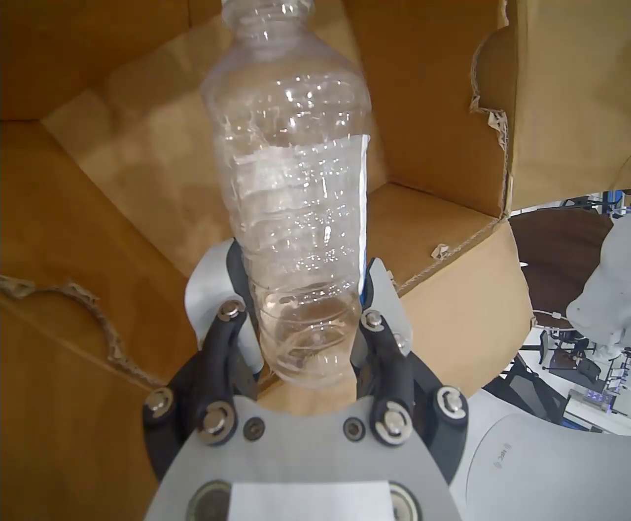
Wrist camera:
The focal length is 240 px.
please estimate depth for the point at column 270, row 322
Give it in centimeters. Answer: 11.4 cm
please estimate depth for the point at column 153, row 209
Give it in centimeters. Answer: 25.1 cm
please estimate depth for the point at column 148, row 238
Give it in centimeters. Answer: 26.0 cm
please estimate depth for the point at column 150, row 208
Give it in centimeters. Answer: 25.0 cm
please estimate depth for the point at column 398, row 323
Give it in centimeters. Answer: 9.4 cm
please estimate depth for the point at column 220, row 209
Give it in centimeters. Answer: 28.0 cm
